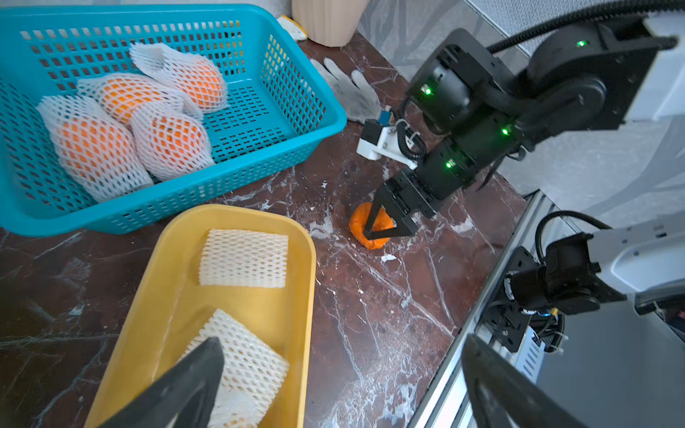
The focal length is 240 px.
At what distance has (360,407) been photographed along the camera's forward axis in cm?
29.3

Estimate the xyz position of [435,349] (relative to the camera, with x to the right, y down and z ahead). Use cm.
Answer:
(13.9, 18.8, 35.3)

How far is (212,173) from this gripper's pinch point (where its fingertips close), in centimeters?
22.1

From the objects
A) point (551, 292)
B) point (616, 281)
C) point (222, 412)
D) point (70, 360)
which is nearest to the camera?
point (222, 412)

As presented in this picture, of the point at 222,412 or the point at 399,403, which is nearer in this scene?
the point at 222,412

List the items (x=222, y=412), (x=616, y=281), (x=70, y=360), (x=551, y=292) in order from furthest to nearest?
(x=551, y=292) → (x=616, y=281) → (x=70, y=360) → (x=222, y=412)

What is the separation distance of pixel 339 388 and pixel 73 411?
258 millimetres

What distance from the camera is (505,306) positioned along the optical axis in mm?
410

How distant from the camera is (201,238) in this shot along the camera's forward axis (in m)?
0.300

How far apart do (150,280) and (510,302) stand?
51.3 centimetres

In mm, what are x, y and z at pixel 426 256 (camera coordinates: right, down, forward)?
(150, 72, 420)

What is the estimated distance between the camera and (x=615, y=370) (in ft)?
1.448

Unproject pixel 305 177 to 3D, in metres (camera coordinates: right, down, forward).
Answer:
(-0.060, -0.058, 0.410)

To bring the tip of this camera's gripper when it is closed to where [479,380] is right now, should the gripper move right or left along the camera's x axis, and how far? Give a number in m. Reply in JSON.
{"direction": "right", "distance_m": 0.048}

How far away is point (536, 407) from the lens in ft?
0.199

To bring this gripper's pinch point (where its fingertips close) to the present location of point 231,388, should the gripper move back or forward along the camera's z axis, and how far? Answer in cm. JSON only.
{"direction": "forward", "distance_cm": 13.9}

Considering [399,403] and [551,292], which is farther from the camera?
[551,292]

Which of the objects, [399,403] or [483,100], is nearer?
[483,100]

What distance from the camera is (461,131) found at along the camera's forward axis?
0.257 m

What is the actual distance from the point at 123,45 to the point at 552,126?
19.90 inches

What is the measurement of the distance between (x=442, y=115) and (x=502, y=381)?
8.96 inches

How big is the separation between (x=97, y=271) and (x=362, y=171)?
1.281 ft

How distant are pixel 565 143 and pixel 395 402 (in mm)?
620

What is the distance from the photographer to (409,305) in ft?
1.217

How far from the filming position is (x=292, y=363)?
0.262 meters

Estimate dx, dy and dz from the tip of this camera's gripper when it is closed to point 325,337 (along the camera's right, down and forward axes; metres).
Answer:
(-0.021, 0.102, 0.219)

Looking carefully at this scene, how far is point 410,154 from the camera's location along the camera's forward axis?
0.982 ft
